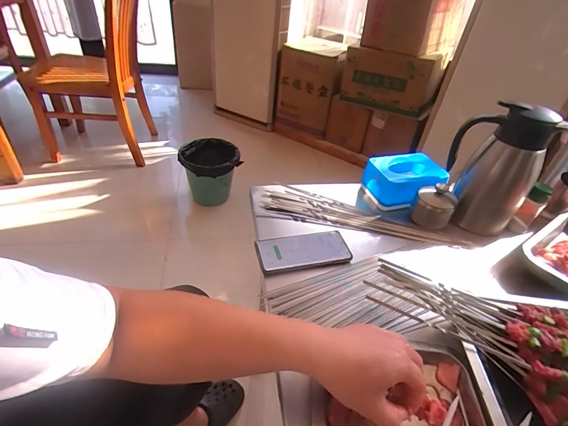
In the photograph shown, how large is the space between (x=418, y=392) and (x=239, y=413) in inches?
27.32

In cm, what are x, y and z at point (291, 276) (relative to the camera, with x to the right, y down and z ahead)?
(1.3, 10.7, 54.8)

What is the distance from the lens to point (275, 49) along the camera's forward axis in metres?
1.813

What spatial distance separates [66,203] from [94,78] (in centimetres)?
62.9

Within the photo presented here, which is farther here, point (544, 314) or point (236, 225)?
point (236, 225)

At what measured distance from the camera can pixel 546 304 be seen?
497mm

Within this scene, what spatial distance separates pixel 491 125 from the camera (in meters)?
0.622

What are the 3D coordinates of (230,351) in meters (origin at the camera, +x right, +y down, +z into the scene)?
(-0.058, 0.149, 0.350)

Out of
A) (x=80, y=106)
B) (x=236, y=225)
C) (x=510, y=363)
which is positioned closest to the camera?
(x=510, y=363)

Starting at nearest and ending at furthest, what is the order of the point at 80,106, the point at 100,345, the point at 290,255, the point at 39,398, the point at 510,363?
1. the point at 100,345
2. the point at 39,398
3. the point at 510,363
4. the point at 290,255
5. the point at 80,106

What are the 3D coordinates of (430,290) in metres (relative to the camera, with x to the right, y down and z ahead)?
(0.208, 0.111, 0.463)

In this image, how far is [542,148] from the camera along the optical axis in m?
0.580

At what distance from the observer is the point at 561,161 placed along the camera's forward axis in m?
0.733

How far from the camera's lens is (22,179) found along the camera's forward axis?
1597mm

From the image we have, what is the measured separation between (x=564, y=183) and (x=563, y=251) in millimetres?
198

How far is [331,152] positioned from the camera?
2131 mm

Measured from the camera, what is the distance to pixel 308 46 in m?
1.862

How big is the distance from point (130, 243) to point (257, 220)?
2.761 feet

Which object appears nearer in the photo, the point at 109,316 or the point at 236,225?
the point at 109,316

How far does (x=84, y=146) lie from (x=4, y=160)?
56.4cm

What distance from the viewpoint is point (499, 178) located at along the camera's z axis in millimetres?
643

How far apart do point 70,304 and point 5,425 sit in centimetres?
18.7
